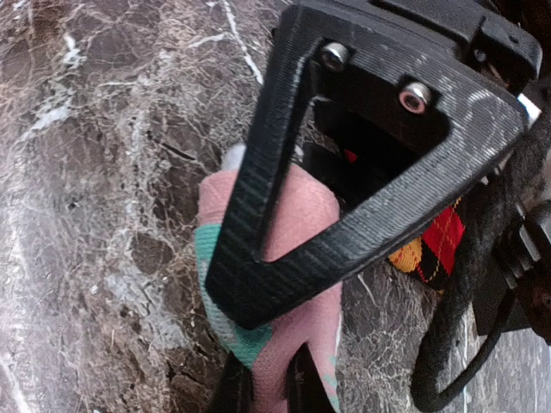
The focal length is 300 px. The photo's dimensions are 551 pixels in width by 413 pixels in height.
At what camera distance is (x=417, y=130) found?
6.1 centimetres

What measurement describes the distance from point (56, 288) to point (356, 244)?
0.102 meters

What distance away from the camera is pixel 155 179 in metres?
0.121

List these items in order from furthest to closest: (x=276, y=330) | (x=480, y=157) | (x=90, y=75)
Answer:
(x=90, y=75) > (x=276, y=330) > (x=480, y=157)

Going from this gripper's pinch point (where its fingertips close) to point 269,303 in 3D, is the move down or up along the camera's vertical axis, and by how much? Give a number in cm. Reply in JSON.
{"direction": "up", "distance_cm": 3.1}

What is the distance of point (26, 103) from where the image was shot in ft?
0.329

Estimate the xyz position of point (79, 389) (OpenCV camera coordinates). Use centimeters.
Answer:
(-6.7, 6.5, 7.6)

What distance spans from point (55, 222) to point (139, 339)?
5.5cm

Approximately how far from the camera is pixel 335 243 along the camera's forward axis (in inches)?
2.35

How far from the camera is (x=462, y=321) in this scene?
0.623ft

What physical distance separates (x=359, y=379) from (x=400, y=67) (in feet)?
0.465

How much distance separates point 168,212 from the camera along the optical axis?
0.388 ft

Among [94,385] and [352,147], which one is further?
[352,147]

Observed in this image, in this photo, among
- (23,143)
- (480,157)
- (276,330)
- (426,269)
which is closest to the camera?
(480,157)

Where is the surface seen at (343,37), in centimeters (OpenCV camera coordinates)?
(1.9, -4.1, 6.2)

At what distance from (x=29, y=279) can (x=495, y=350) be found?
1.163ft

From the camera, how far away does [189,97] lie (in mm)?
146

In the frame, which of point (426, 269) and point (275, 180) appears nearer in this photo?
point (275, 180)

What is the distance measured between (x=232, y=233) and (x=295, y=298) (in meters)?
0.021

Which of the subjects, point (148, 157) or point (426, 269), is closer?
point (148, 157)

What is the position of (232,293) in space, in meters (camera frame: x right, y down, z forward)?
(-0.008, 0.020, 0.066)

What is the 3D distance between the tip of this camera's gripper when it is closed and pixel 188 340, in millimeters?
32

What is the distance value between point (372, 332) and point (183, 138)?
141mm

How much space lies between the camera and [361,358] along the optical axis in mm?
135

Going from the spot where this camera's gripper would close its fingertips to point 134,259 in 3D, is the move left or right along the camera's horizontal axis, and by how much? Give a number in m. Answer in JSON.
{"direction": "left", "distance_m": 0.052}

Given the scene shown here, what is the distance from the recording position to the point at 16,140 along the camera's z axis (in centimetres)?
9.4

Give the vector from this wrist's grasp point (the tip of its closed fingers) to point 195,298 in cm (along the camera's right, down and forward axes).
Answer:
(-2.9, -1.6, 1.7)
